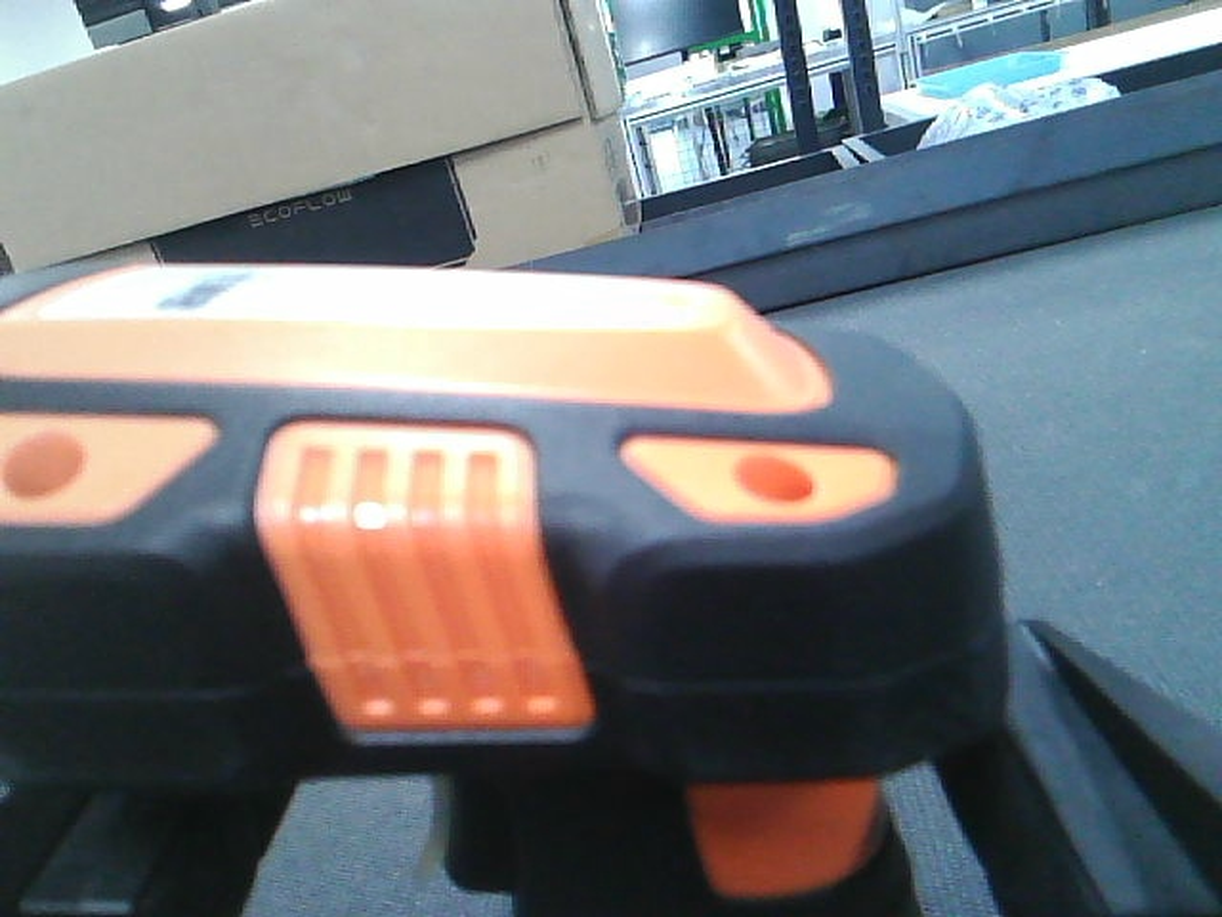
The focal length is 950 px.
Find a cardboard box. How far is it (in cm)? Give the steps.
Location: (249, 106)
Edge pixels: (16, 139), (605, 118)
Size in pixels = √((605 - 16)² + (139 - 118)²) = 589 px
Real size ≈ 44.4 cm
Distance = focal length × real size / size in pixels = 950 × 44.4 / 589 = 71.6 cm
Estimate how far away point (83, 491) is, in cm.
6.4
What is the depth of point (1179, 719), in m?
0.08
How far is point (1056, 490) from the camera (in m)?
0.37
